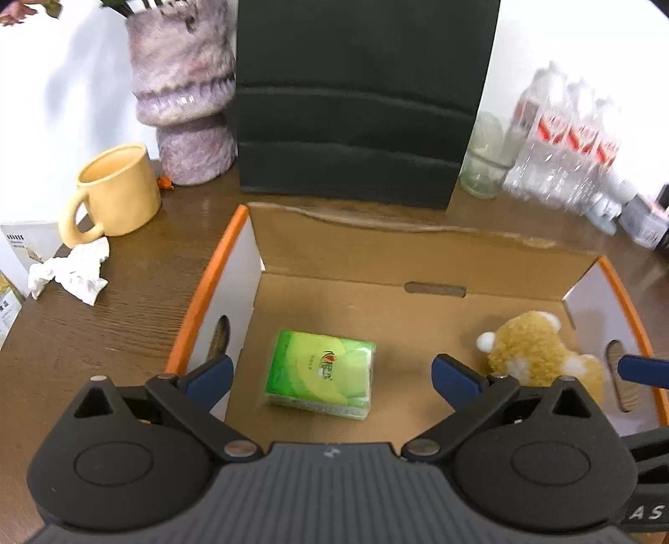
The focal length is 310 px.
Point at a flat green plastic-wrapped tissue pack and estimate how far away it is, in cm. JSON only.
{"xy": [320, 379], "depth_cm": 18.8}
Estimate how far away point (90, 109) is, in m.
0.369
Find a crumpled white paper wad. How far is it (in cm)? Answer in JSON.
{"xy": [70, 272], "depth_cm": 23.8}
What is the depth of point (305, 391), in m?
0.183
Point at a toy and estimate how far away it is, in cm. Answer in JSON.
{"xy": [540, 355], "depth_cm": 17.1}
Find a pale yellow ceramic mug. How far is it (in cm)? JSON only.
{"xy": [113, 195], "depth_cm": 26.4}
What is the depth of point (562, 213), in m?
0.404
